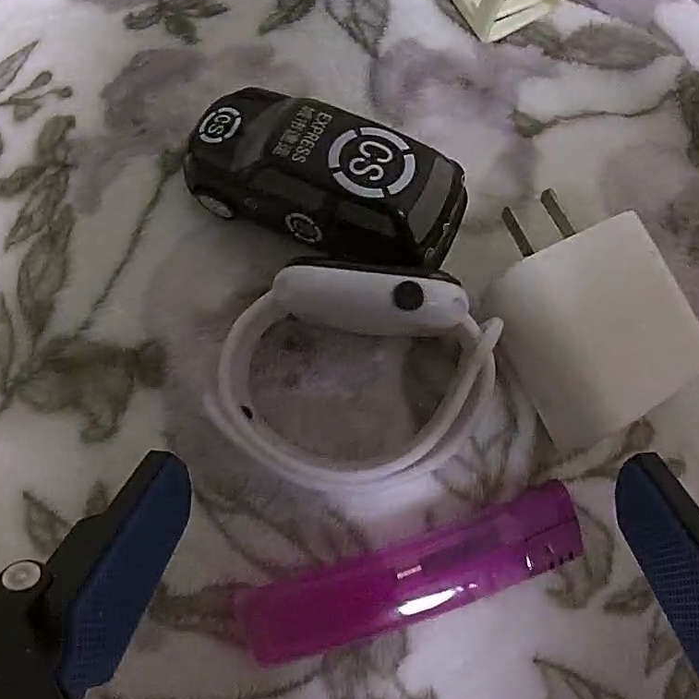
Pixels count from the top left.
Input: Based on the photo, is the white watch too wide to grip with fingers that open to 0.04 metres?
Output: Yes
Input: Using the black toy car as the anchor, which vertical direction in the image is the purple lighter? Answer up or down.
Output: Down
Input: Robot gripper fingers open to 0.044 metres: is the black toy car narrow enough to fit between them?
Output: Yes
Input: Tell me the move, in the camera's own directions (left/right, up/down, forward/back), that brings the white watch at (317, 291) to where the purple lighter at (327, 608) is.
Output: Right 0.00 metres, down 0.07 metres and forward 0.00 metres
